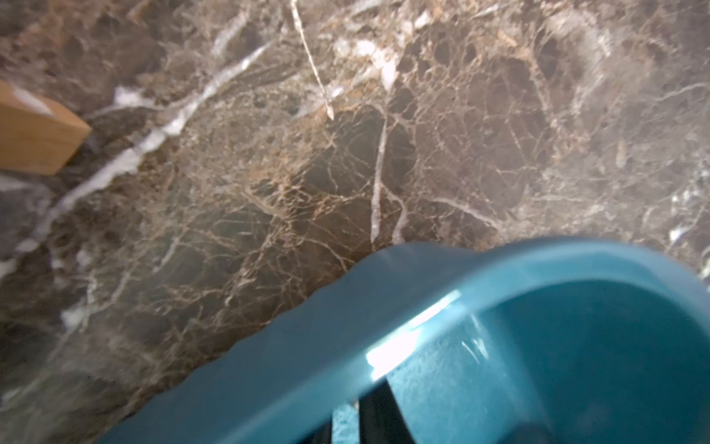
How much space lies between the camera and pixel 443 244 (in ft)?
0.349

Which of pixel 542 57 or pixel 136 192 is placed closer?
pixel 136 192

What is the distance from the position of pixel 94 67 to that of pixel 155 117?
2.1 centimetres

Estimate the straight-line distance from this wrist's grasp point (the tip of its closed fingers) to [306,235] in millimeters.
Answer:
48

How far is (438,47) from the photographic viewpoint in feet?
0.322

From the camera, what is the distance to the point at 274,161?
91 millimetres

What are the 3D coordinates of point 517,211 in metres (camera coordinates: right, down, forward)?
(0.077, -0.004, 0.111)

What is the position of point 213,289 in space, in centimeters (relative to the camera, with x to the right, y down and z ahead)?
(-4.9, 2.4, 9.2)

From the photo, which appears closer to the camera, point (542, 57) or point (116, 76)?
point (116, 76)

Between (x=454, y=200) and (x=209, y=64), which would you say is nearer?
(x=209, y=64)

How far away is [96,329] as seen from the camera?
0.086 meters

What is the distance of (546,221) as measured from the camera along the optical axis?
0.115 metres

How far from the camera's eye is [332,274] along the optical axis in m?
0.099

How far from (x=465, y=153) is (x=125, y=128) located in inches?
4.91

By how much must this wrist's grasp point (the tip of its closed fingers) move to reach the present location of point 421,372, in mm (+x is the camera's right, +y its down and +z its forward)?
(32, 11, 12)

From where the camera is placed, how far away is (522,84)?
10.6cm

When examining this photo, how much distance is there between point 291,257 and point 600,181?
0.484 feet

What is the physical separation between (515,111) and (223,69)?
11.7 cm

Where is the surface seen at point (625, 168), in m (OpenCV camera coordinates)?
(0.135, -0.024, 0.120)

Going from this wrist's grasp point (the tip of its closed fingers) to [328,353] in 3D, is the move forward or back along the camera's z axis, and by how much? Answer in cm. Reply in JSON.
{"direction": "back", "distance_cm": 3.4}

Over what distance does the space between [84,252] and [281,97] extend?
8.3 cm

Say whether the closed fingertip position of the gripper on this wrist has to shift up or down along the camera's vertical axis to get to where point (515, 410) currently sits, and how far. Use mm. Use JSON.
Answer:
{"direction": "down", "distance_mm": 34}

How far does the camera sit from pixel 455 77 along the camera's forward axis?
10.0cm

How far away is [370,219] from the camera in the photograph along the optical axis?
10.0 cm
